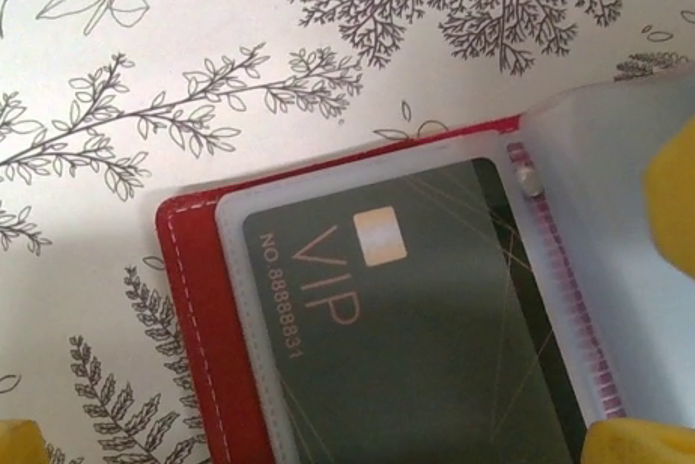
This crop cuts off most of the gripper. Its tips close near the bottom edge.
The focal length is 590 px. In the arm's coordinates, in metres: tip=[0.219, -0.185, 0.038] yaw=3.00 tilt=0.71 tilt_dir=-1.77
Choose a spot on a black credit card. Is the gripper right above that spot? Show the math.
Black credit card: at (441, 365)
Spot straight below the gripper: (332, 434)
Gap right in the image ≈ 0.021 m
Gap up in the image ≈ 0.012 m
Image right, in the arm's axes = (cos(yaw), sin(yaw)) = (cos(3.00), sin(3.00)) = (-0.990, 0.141)
Image up, in the arm's axes = (-sin(yaw), cos(yaw)) = (-0.141, -0.990)
Move = gap right × image right + gap up × image up = 0.021 × (-0.990, 0.141) + 0.012 × (-0.141, -0.990) = (-0.022, -0.009) m
New position = tip + move = (0.219, -0.185) + (-0.022, -0.009) = (0.197, -0.194) m
Length of the move = √((-0.022)² + (-0.009)²) = 0.024 m
Lined up (within 0.02 m)? 0.024 ≥ 0.02, so no
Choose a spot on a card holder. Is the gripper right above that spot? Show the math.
Card holder: at (193, 320)
Spot straight below the gripper: (332, 434)
Gap right in the image ≈ -0.027 m
Gap up in the image ≈ 0.021 m
Image right, in the arm's axes = (cos(yaw), sin(yaw)) = (cos(3.00), sin(3.00)) = (-0.990, 0.141)
Image up, in the arm's axes = (-sin(yaw), cos(yaw)) = (-0.141, -0.990)
Move = gap right × image right + gap up × image up = -0.027 × (-0.990, 0.141) + 0.021 × (-0.141, -0.990) = (0.024, -0.025) m
New position = tip + move = (0.219, -0.185) + (0.024, -0.025) = (0.243, -0.210) m
Length of the move = √(0.024² + (-0.025)²) = 0.035 m
Lined up (within 0.02 m)? 0.035 ≥ 0.02, so no
